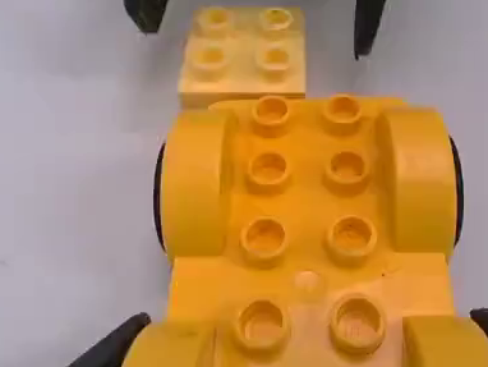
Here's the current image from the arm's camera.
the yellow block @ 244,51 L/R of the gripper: Left
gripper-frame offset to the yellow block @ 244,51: Left: 1.8 cm; up: 4.0 cm; forward: 6.0 cm
